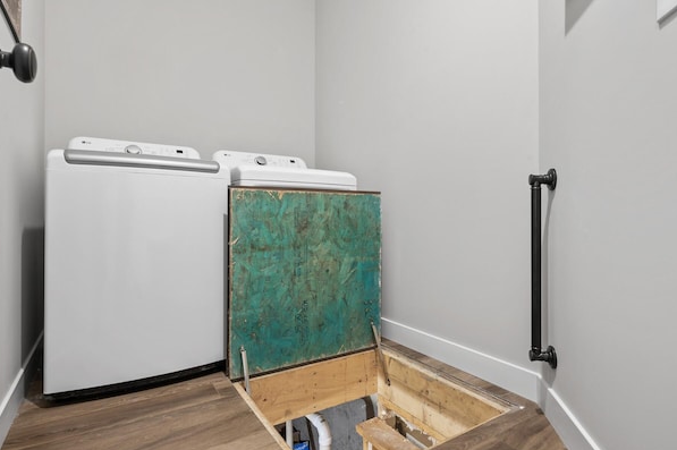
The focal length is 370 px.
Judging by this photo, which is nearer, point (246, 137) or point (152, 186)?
point (152, 186)

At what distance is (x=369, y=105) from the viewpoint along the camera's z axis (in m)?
2.19

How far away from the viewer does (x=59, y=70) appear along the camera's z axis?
6.25ft

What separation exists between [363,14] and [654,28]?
1.84 metres

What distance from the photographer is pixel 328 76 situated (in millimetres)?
2573

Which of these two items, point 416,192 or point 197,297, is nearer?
point 197,297

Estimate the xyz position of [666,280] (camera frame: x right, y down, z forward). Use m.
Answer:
(0.58, 0.10, 0.66)

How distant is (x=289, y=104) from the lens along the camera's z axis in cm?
264

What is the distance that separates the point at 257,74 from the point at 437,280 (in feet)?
5.86

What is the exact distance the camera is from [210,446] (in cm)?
108

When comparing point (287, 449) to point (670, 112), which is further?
point (287, 449)

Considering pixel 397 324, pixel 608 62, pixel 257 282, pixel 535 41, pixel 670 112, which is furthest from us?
pixel 397 324

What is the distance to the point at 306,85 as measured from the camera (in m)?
2.70

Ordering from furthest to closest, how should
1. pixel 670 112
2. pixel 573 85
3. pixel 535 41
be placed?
1. pixel 535 41
2. pixel 573 85
3. pixel 670 112

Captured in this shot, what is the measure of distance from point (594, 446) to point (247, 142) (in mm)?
2249

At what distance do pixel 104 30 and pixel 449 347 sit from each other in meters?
2.40

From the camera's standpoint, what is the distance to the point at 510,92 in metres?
1.41

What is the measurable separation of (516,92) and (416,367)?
1226 mm

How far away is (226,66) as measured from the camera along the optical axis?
237cm

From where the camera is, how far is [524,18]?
1.35 m

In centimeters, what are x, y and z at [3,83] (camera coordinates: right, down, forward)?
(-97, -41, 108)

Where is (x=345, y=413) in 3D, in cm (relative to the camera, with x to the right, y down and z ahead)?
(5, 127, 251)

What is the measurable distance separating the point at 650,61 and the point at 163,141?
2.19m
